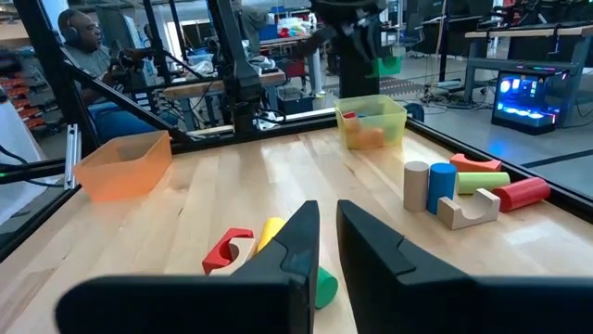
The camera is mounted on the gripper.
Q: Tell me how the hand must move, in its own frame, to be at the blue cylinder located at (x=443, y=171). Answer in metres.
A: It's 0.167 m to the right, 0.077 m down and 0.243 m forward in the gripper's frame.
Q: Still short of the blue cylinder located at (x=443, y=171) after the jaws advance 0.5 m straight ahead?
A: no
